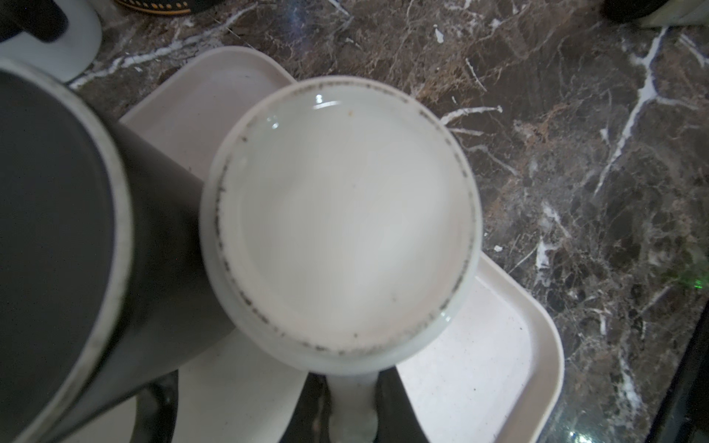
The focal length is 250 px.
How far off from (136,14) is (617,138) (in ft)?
1.14

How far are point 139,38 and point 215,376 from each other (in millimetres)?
200

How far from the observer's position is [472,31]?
0.19m

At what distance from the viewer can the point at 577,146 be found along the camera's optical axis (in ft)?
0.59

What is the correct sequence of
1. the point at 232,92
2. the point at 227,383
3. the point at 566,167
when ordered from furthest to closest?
the point at 566,167
the point at 232,92
the point at 227,383

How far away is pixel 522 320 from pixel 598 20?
23.6 centimetres

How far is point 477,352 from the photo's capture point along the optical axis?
5.64 inches

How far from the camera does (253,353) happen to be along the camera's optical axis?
0.13 meters

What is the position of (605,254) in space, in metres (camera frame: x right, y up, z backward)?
(0.171, -0.020, -0.166)

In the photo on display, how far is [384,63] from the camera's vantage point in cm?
17.4

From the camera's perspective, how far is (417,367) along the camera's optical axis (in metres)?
0.14

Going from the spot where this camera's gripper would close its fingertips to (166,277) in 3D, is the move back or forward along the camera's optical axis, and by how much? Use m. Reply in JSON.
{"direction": "back", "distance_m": 0.038}

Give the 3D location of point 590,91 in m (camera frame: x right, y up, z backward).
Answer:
(0.182, 0.093, -0.188)

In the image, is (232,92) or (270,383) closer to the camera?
(270,383)

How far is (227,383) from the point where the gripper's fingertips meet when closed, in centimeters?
7.7

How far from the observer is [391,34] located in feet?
0.59

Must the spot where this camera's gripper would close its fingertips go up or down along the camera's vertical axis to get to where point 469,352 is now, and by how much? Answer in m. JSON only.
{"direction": "down", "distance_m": 0.019}

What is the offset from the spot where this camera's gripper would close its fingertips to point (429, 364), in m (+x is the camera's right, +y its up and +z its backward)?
(0.045, -0.024, -0.046)

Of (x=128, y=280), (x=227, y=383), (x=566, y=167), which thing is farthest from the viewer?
(x=566, y=167)

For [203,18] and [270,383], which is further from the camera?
[203,18]

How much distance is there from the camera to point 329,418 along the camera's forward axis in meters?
0.06

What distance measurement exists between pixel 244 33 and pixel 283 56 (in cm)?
3.0

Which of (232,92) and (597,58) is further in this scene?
(597,58)

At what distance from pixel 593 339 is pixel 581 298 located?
0.077 feet

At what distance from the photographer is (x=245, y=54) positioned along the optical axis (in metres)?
0.15

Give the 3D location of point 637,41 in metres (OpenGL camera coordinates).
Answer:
(0.233, 0.138, -0.201)

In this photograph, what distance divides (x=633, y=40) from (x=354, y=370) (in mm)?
318
